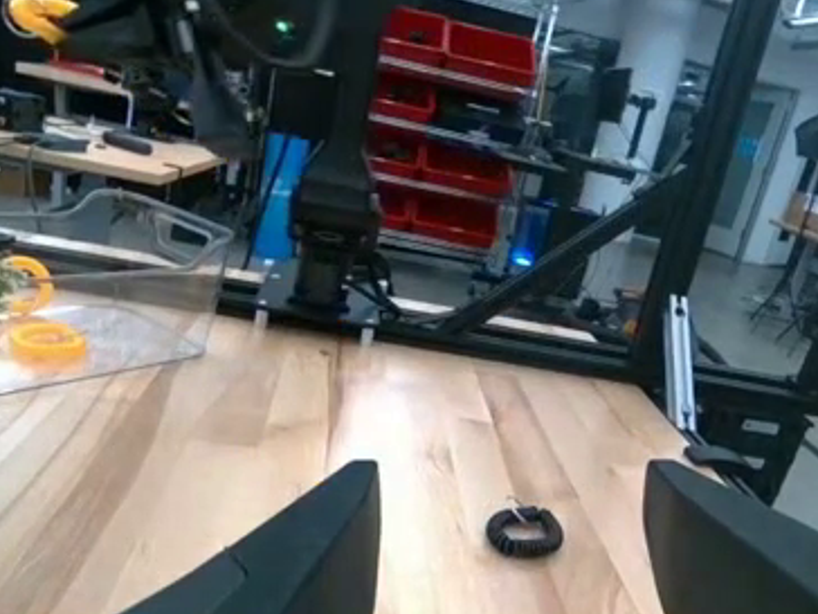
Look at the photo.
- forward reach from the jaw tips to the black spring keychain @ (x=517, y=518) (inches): 12.5
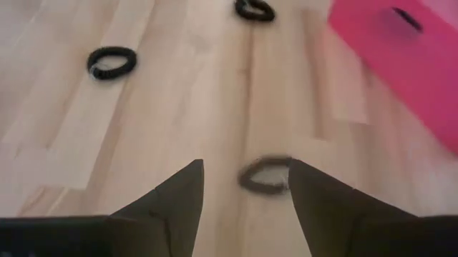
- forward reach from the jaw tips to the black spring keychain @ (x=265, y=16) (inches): 9.6
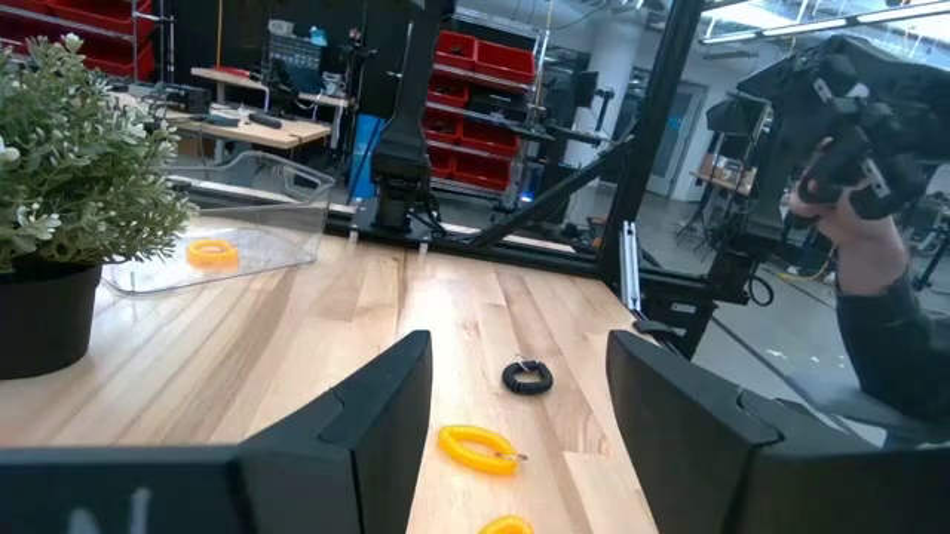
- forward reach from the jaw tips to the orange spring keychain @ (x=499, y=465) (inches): 7.1
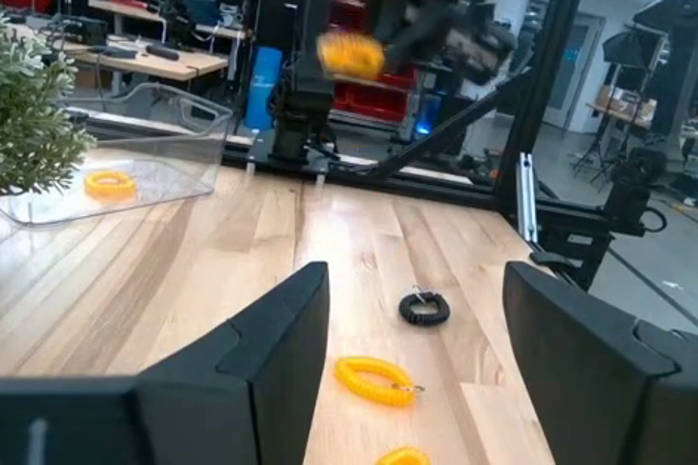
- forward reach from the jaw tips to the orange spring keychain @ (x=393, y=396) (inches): 7.1
